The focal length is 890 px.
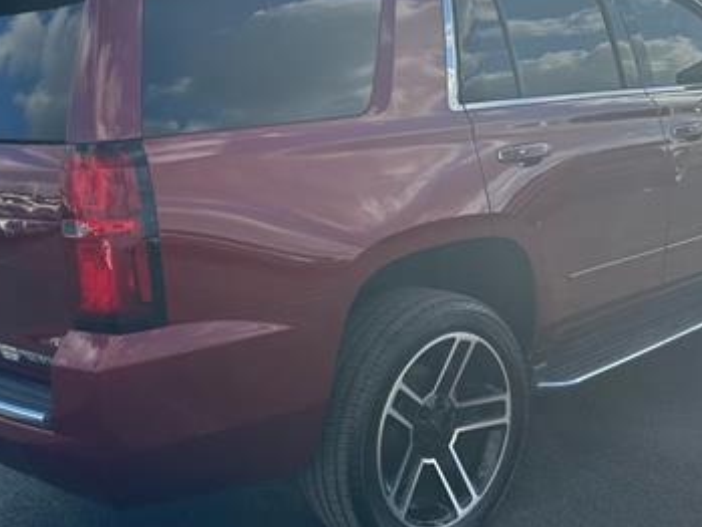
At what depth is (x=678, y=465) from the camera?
347 cm

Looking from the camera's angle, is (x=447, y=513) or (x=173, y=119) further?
(x=447, y=513)

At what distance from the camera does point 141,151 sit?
217cm

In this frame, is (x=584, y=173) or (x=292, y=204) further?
(x=584, y=173)

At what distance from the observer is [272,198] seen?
236 cm

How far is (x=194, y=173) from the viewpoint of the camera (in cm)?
223

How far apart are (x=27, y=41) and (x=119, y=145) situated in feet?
1.82

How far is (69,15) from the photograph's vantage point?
232 cm

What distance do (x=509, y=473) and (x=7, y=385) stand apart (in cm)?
168

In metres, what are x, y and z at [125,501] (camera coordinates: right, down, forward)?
(-0.59, 0.63, 2.38)

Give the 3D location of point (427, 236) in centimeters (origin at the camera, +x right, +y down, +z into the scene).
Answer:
(23, -8, 274)

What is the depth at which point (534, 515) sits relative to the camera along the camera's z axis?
3.19 m

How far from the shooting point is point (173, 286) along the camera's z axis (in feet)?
7.27

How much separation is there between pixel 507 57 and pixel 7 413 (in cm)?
199

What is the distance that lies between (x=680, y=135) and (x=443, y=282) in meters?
1.36

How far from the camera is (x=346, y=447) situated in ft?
8.63

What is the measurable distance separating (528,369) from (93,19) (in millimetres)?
1930

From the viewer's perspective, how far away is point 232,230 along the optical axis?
2291 mm

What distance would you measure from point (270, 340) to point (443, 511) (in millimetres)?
984

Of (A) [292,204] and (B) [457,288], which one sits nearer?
(A) [292,204]

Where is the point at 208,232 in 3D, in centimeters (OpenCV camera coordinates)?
(-36, -8, 225)
